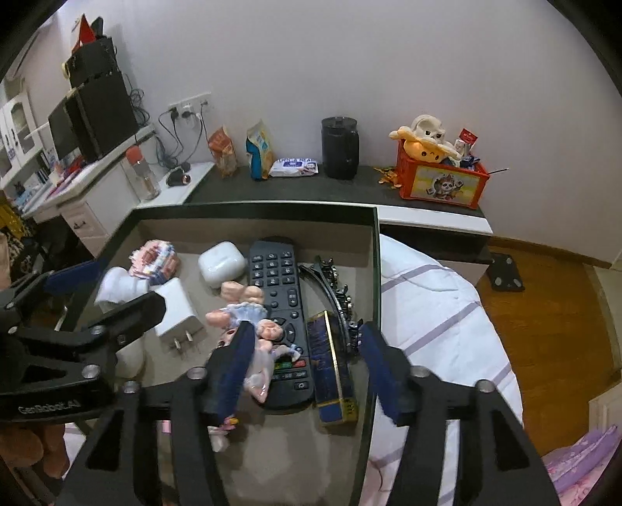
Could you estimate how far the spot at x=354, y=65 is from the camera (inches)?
About 24.8 in

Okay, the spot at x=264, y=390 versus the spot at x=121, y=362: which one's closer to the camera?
The spot at x=264, y=390

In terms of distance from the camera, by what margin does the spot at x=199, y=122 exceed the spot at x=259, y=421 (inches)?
About 28.5 in

